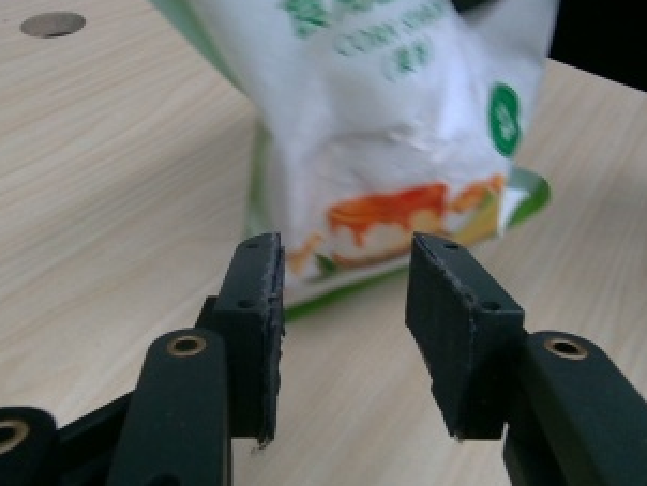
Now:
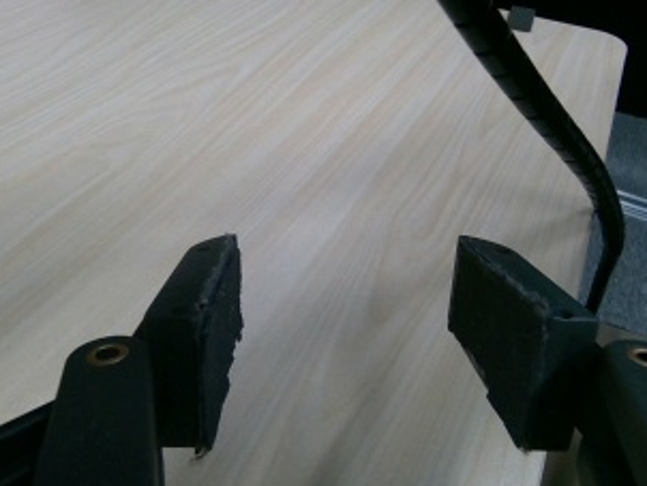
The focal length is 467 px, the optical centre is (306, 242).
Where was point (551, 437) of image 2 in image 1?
on the gripper
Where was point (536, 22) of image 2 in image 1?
out of view
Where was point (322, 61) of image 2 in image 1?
hidden
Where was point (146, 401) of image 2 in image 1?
on the gripper
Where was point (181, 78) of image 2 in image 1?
hidden
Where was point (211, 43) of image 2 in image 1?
hidden
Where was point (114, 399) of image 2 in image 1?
on the gripper
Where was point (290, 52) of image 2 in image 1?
hidden
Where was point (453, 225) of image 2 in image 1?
hidden
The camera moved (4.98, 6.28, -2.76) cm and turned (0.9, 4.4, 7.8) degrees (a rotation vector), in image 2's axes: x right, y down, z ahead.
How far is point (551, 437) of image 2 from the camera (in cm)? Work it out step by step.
In image 1: it moves with the camera, so can't triangulate
Depth by eye ≈ 7.5 cm
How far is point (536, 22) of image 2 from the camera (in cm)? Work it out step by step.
In image 1: out of view, so can't triangulate
Depth by eye ≈ 38.8 cm
